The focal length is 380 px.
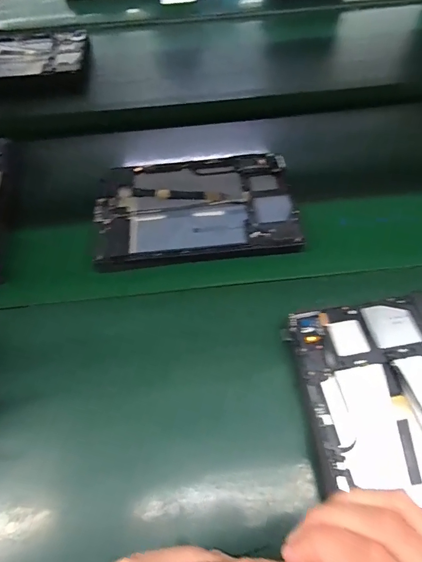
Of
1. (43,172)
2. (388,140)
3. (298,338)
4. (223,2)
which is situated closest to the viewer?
(298,338)

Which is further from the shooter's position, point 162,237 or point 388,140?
point 388,140

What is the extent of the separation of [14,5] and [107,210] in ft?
2.367

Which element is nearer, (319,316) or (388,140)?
(319,316)

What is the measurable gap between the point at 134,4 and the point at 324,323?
100.4 cm

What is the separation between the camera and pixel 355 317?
37.3 cm

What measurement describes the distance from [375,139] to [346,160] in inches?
2.86

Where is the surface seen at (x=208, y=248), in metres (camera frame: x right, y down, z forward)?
(-0.003, -0.038, 0.428)

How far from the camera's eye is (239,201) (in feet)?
1.492

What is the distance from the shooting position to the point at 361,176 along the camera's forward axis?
85.3 centimetres

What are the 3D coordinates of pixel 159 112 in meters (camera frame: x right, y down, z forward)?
(-0.095, -0.314, 0.681)

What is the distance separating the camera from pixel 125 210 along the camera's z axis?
455mm

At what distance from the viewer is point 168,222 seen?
0.445 m

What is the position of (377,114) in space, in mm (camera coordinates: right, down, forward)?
(358, -360, 791)

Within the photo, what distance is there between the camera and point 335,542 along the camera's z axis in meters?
0.156

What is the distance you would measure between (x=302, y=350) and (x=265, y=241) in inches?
5.17

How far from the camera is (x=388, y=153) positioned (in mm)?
819

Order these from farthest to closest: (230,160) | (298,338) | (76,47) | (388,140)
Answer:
(388,140) > (76,47) > (230,160) > (298,338)

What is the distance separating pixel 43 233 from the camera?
47.2cm

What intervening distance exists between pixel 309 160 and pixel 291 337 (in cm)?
59.5

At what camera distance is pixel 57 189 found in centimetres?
57.6

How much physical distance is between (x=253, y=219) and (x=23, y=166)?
328mm

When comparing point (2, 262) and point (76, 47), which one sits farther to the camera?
point (76, 47)
